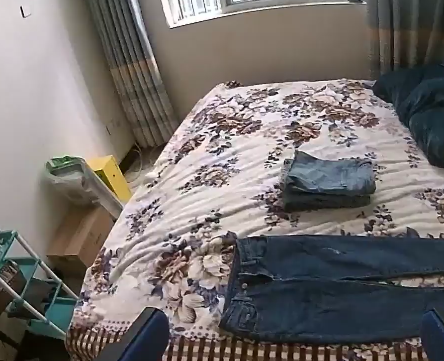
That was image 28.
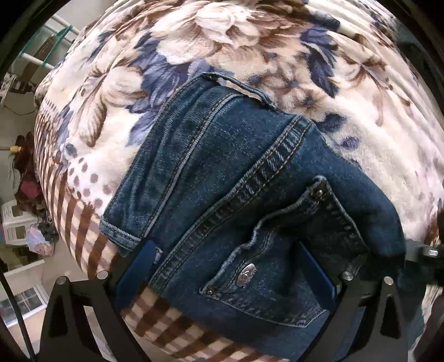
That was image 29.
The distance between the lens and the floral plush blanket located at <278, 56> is 11.5 cm.
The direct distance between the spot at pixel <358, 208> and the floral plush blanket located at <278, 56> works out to 14.3 cm.
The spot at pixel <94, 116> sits 13.4 cm from the camera.
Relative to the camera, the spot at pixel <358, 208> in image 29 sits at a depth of 8.1 cm.
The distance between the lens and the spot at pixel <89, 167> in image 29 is 13.5 cm.
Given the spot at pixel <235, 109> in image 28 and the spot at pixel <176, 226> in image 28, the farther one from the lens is the spot at pixel <235, 109> in image 28.
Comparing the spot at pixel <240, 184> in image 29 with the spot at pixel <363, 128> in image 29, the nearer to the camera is the spot at pixel <240, 184> in image 29.
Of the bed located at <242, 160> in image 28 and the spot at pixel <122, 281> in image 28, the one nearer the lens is the spot at pixel <122, 281> in image 28.
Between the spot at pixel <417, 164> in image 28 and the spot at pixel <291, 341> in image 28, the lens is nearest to the spot at pixel <291, 341> in image 28.
